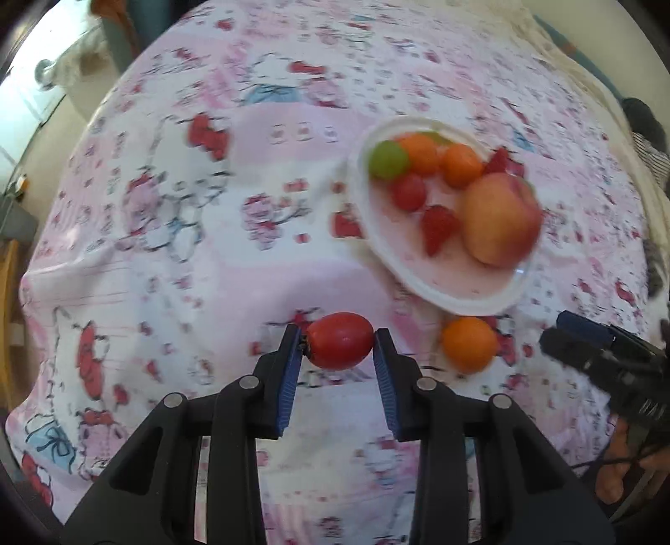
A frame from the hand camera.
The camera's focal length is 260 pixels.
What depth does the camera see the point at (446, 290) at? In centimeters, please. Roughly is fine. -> 19
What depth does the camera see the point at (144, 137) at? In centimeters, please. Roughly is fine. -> 16
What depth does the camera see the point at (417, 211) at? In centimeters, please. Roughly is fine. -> 21
